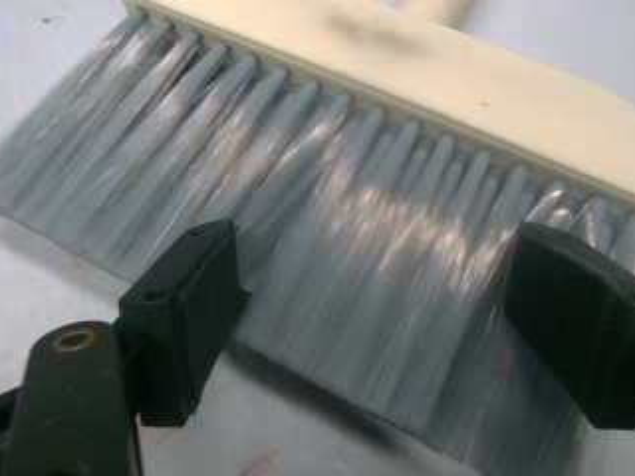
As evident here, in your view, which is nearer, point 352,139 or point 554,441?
point 554,441

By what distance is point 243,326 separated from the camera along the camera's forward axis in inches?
3.28

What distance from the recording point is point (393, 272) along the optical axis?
0.276ft

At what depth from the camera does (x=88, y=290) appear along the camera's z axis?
108 mm

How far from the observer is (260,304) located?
0.084 meters

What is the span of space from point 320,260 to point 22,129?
88mm

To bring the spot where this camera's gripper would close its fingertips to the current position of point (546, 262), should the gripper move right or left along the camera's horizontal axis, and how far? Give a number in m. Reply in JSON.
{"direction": "right", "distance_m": 0.027}

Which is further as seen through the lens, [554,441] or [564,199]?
[564,199]

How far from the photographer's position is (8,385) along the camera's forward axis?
0.324ft

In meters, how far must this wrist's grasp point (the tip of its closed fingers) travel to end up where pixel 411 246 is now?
0.027

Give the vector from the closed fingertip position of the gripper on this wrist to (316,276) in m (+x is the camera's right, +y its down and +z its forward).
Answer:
(-0.015, 0.001, -0.027)

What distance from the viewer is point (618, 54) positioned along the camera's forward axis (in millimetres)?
148

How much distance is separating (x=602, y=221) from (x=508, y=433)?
5.1 centimetres

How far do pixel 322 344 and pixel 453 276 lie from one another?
2.9 cm

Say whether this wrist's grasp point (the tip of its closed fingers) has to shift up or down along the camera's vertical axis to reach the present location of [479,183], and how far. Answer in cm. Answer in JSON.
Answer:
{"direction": "up", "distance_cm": 1.9}

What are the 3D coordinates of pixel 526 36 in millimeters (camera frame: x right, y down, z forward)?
(76, -73, 152)

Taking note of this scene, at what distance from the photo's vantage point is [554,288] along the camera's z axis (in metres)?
0.074

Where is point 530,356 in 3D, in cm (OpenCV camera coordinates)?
(4.1, 2.3, 8.1)

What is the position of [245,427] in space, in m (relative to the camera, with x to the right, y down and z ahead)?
(-0.016, 0.042, 0.096)

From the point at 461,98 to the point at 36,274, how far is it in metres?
0.115

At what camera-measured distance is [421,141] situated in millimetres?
110

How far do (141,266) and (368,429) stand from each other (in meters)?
0.060

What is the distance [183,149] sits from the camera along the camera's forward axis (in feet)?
0.309

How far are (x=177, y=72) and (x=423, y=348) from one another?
0.094 metres

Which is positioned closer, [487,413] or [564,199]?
[487,413]
